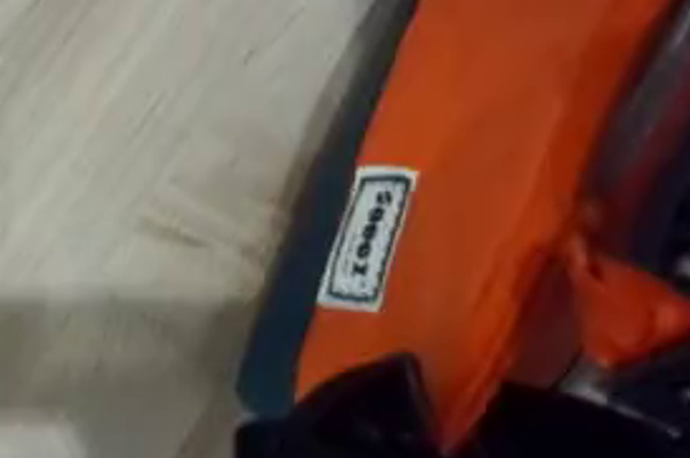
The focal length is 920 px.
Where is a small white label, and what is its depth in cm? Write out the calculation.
Position in the image: (368, 240)
Opposite edges: (347, 307), (385, 166)
Apparent size = √((385 - 347)² + (307 - 166)²) = 146 px
Real size ≈ 3.4 cm
Distance from the camera = focal length × real size / apparent size = 920 × 3.4 / 146 = 21.4 cm
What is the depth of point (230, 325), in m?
0.263
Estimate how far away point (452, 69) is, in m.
0.204
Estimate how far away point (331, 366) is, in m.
0.209
